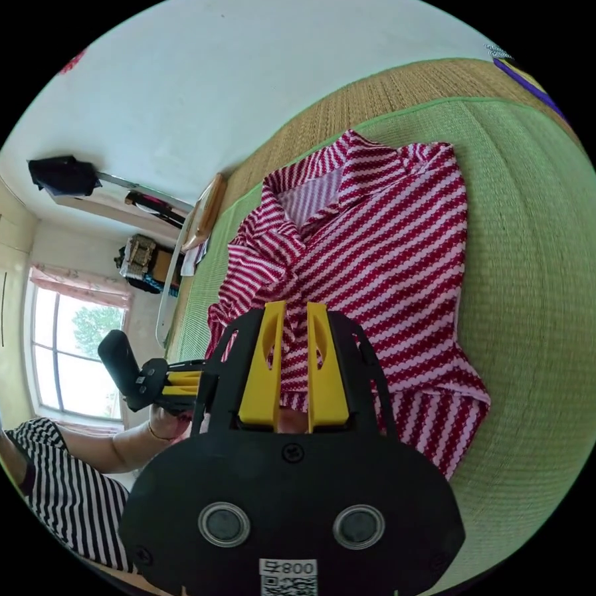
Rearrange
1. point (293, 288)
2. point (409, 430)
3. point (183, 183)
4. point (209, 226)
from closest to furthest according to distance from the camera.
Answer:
point (409, 430)
point (293, 288)
point (209, 226)
point (183, 183)

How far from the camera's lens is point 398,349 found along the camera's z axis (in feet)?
0.54

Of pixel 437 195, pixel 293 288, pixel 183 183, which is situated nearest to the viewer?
pixel 437 195

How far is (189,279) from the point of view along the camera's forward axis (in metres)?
0.93

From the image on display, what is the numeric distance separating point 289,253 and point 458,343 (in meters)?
0.28

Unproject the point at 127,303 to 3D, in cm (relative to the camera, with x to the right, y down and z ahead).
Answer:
(-297.9, 6.1, 242.3)

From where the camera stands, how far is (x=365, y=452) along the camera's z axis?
0.04 meters

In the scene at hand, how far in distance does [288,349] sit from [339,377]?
0.638 feet

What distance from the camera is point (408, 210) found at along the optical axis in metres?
0.18

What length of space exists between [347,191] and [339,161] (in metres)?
0.09

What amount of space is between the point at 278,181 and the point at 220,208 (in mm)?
558

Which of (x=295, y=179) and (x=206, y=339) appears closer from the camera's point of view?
(x=295, y=179)

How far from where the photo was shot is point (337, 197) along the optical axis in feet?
0.90

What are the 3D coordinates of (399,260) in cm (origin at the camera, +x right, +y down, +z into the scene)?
(11.1, -4.2, 18.5)

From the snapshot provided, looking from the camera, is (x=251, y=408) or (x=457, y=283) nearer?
(x=251, y=408)

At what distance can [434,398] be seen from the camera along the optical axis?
12.2cm

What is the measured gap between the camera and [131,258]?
6.043 ft

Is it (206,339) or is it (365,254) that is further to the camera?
(206,339)

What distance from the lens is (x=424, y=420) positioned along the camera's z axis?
0.391 feet

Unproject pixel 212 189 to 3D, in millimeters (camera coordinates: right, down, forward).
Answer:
(-429, -558, 794)

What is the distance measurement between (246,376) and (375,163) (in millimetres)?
312

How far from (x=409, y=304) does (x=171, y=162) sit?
1.27 meters

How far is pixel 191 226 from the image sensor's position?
1.05 metres
